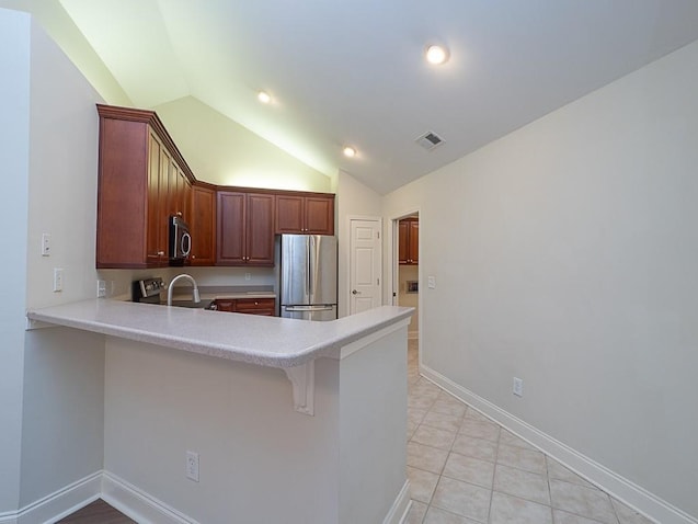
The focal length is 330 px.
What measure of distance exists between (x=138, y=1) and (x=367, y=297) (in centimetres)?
397

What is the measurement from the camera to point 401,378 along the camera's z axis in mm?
1648

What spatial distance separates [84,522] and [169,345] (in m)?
1.45

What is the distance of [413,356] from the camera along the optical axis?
4.67 metres

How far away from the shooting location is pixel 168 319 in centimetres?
135

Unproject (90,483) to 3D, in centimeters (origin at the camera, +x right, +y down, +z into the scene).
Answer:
(-141, 121, 181)

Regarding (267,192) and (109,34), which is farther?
(267,192)

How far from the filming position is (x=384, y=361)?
57.4 inches

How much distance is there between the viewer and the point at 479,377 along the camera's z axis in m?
2.92

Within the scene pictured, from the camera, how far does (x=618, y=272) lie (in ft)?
6.01

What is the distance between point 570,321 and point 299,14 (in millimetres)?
2765

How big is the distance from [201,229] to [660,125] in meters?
4.49

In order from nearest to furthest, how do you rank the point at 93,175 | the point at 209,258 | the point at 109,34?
the point at 93,175 → the point at 109,34 → the point at 209,258

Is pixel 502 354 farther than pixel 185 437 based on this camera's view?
Yes

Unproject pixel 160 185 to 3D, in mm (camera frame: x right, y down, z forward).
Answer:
(-1453, -587, 2561)

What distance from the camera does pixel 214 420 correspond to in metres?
1.41

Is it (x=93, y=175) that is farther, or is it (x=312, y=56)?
(x=312, y=56)

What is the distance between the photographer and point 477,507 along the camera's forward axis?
5.62 ft

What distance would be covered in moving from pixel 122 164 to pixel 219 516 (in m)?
2.07

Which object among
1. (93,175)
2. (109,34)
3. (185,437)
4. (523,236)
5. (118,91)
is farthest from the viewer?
(118,91)

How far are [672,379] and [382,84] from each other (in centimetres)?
257

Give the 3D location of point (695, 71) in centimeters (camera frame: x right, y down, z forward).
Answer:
(158, -87, 152)

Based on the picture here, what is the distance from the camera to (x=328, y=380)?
1.10 meters
